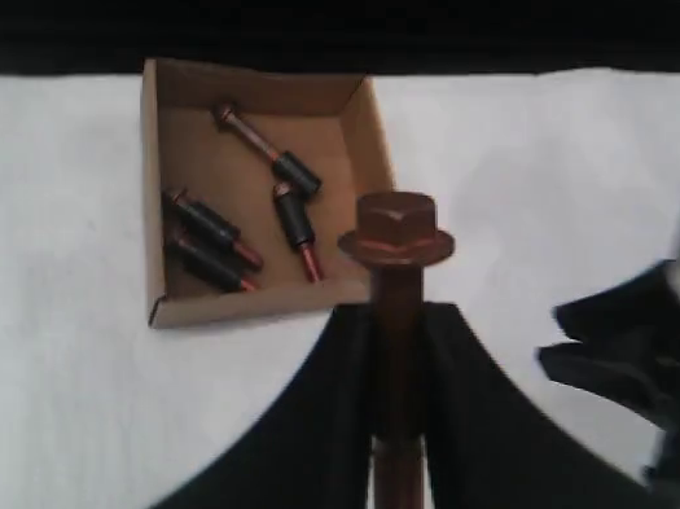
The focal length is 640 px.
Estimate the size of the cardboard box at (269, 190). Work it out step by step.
Physical size: about 15.2 cm
Opposite edges: (144, 194), (392, 187)
Size in pixels = sqrt((392 - 144)^2 + (194 - 187)^2) = 248 px
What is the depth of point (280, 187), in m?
0.427
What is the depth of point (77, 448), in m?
0.331
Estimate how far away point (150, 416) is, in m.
0.351
